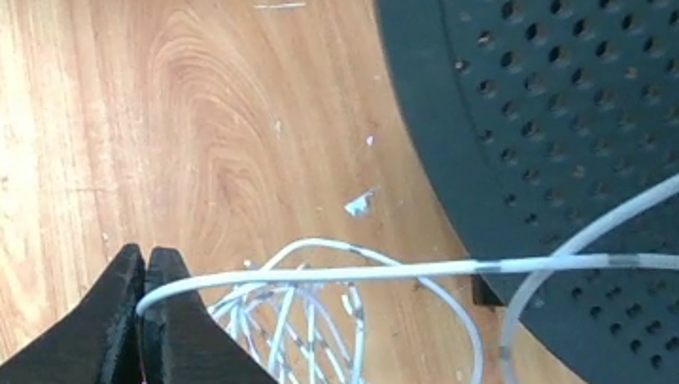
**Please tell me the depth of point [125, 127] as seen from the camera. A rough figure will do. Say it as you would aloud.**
Thirteen inches.

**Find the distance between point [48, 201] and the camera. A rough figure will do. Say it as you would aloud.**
Thirteen inches.

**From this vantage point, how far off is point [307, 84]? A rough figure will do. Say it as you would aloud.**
Fourteen inches.

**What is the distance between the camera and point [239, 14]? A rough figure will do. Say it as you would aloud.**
Fourteen inches.

